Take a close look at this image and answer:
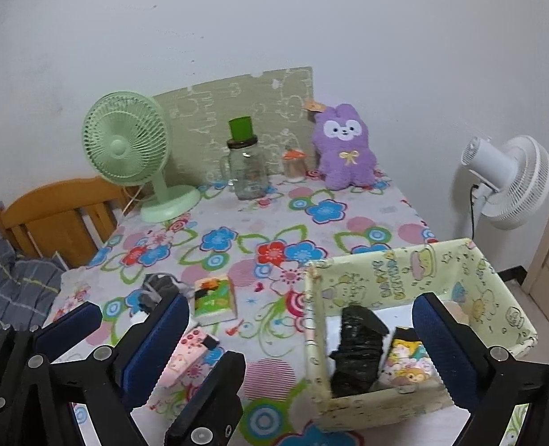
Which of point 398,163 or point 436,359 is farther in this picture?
point 398,163

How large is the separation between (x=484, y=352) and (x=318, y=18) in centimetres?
72.9

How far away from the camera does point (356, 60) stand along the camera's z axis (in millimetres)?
593

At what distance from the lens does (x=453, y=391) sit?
0.06 metres

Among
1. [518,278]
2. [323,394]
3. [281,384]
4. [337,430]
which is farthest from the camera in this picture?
[518,278]

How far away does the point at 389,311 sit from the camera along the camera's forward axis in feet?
0.99

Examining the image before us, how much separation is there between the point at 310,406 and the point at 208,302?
18.8 cm

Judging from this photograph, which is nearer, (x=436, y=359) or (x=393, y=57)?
(x=436, y=359)

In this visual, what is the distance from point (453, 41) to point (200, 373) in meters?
0.94

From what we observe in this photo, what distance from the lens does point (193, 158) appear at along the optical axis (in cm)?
74.3

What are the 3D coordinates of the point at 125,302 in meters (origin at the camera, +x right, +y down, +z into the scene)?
(-0.256, 0.135, 0.406)

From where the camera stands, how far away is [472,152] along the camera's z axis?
0.57m

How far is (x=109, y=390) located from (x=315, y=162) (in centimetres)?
74.1

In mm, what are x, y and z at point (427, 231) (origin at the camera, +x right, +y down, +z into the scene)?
(270, 17, 434)

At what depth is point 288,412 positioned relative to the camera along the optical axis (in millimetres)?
231

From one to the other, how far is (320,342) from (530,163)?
0.70 m

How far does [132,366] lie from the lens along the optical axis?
6.7cm

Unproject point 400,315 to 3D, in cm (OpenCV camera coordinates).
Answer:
(15.0, 11.4, 29.6)

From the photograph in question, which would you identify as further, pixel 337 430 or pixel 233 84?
pixel 233 84

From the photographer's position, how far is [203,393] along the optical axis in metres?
0.08

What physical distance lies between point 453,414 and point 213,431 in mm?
255

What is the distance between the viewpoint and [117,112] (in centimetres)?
45.2

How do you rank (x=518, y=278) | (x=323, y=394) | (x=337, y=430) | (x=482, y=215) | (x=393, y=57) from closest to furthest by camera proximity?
(x=323, y=394), (x=337, y=430), (x=393, y=57), (x=482, y=215), (x=518, y=278)
